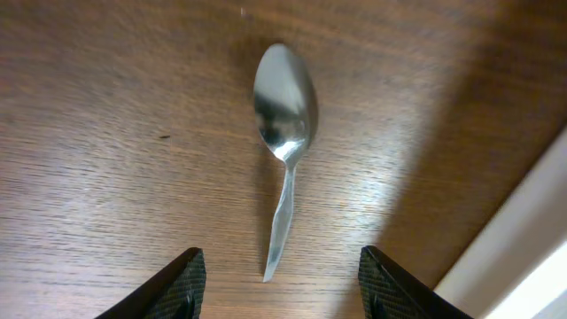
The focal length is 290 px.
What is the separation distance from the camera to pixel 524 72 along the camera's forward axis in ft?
0.38

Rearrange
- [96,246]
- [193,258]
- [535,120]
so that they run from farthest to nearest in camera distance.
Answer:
[96,246] → [535,120] → [193,258]

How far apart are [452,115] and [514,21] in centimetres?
3.9

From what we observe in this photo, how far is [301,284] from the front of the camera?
0.18 metres

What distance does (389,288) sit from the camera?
70 mm

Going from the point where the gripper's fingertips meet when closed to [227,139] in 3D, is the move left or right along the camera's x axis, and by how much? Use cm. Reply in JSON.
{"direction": "left", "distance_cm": 2.4}

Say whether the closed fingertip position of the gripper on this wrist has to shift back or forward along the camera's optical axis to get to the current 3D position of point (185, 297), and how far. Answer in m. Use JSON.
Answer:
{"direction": "back", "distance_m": 0.017}

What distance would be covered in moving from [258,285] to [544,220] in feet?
0.50

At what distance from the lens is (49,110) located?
11.3cm

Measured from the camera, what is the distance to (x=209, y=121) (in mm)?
120

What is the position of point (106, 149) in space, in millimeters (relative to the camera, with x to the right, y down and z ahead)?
(-77, -5, 124)

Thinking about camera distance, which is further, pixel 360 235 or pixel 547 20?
pixel 360 235

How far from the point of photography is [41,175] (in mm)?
129

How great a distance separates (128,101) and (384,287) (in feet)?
0.36

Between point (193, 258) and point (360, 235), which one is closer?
point (193, 258)

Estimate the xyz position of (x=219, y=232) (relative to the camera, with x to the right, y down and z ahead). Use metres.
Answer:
(-0.035, 0.039, 0.155)

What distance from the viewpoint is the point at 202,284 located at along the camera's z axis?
0.09 meters

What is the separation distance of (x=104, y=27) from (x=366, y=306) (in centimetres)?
12.7

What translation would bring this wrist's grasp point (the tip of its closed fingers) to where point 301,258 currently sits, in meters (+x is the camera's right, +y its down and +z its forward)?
(0.011, 0.024, 0.075)

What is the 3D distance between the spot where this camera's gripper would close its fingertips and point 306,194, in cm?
5.3

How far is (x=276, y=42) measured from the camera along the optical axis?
104 millimetres

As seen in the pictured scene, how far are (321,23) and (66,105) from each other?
10.3 cm

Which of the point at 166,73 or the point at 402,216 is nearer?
the point at 166,73

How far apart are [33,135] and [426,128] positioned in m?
0.17

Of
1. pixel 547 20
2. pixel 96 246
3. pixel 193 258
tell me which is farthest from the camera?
pixel 96 246

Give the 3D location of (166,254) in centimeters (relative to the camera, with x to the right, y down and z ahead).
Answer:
(-6.7, 5.4, 16.3)

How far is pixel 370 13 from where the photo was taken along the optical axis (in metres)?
0.10
